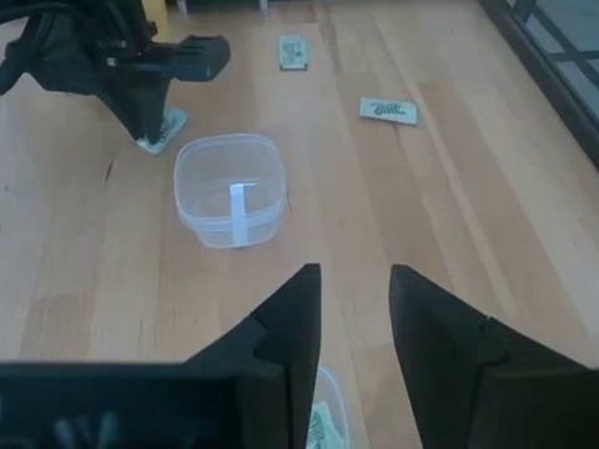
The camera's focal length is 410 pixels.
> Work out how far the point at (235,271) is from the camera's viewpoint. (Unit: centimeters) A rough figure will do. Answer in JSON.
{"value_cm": 33}
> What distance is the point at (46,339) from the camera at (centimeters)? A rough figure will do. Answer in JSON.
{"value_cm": 30}
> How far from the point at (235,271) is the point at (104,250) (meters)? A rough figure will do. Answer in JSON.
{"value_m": 0.11}
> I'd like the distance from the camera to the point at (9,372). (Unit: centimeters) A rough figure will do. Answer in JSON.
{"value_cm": 4}
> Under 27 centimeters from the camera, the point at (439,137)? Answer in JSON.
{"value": false}
